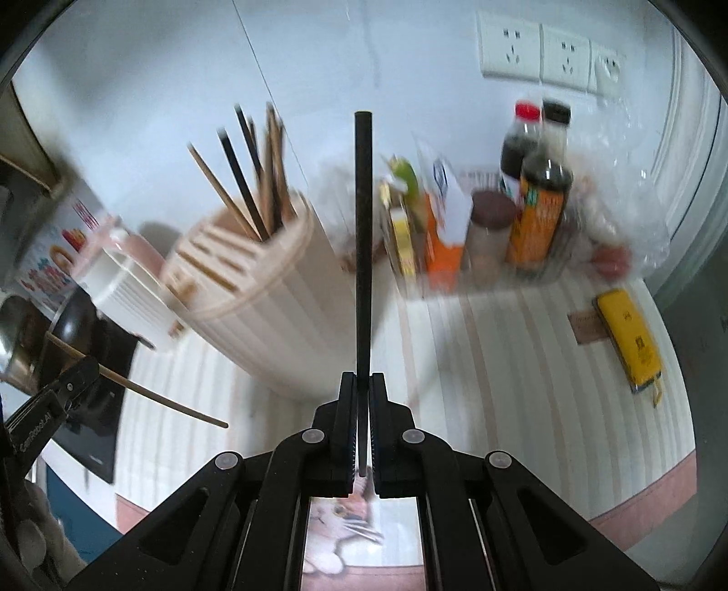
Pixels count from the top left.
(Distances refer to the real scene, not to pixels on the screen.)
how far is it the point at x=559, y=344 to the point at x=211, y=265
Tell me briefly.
That's roughly 38.8 cm.
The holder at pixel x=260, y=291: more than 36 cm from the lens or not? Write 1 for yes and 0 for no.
0
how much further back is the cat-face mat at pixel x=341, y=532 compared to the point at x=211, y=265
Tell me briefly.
The gap is 4.4 cm.
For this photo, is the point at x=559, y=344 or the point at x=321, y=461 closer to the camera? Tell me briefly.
The point at x=321, y=461, it seems.
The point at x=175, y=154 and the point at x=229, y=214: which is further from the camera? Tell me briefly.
Looks like the point at x=175, y=154.
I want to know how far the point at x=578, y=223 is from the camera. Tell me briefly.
That's 27.4 cm.
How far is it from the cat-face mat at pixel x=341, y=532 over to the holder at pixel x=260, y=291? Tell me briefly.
That's roughly 26.6 cm.
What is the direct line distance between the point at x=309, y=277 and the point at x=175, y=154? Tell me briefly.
Roughly 32.7 cm.
